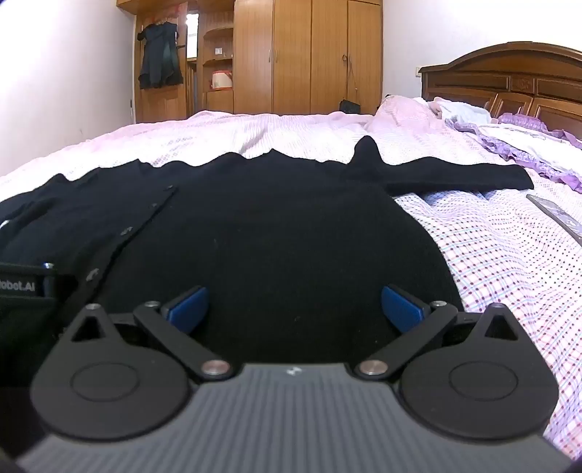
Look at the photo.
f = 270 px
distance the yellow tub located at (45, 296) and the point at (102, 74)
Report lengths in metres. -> No yellow tub in view, so I can't say.
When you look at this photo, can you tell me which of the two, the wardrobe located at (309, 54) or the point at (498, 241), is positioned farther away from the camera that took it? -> Probably the wardrobe located at (309, 54).
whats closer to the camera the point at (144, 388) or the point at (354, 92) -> The point at (144, 388).
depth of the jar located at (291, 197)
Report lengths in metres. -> I can't tell, because I don't see any jar.
